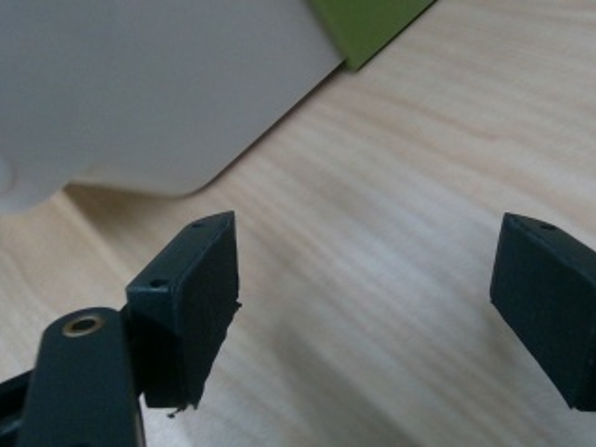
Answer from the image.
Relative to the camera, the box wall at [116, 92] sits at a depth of 107 millimeters.
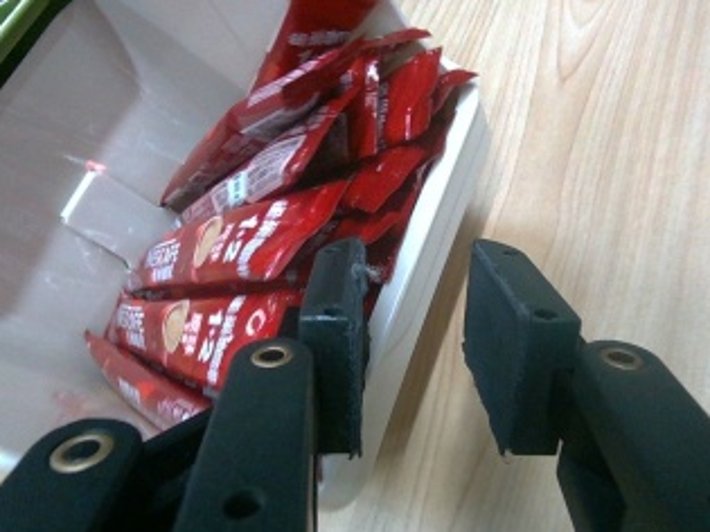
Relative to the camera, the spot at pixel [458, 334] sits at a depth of 168 millimeters.
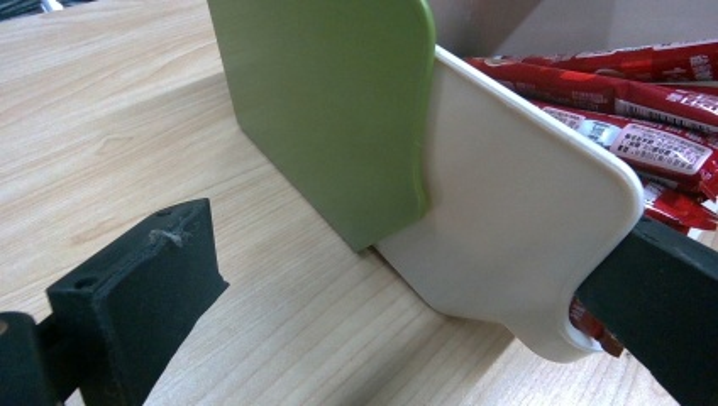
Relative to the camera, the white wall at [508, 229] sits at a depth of 87 millimeters.
